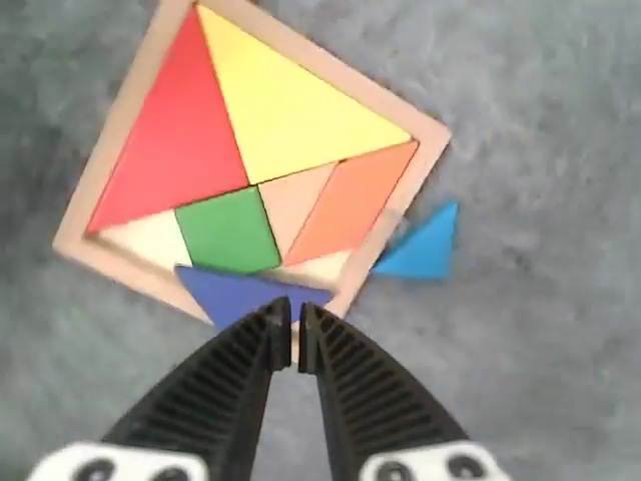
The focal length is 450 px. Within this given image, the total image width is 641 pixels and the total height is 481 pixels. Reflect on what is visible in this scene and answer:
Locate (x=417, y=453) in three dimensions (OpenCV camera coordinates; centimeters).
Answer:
(1.7, 3.6, 7.5)

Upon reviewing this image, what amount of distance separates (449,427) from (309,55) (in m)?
0.14

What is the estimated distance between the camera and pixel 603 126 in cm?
19.4

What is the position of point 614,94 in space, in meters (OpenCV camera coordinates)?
(0.125, -0.059, 0.191)

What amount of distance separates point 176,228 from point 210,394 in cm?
11.2

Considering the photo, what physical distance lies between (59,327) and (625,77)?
26.2 centimetres

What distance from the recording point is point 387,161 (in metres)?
0.18

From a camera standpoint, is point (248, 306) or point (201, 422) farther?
point (248, 306)

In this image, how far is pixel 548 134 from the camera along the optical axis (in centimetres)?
19.3

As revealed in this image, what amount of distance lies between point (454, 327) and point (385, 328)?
0.106ft

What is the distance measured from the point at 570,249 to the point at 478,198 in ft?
0.17

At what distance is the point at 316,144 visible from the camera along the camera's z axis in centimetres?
18.0

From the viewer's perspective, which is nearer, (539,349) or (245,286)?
(245,286)

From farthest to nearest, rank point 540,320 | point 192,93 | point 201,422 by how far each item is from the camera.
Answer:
1. point 540,320
2. point 192,93
3. point 201,422

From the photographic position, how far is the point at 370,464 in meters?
0.07

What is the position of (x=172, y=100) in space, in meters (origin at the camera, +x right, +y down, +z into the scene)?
(-0.054, -0.051, 0.174)

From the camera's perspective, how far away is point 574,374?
22.1 cm

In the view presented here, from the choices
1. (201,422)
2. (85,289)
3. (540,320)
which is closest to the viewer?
(201,422)

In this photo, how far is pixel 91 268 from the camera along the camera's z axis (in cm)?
19.2

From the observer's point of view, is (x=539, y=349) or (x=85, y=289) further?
(x=539, y=349)

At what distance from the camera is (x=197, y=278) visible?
0.608 ft

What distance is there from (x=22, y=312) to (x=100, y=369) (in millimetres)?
40

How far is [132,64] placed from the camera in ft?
0.58
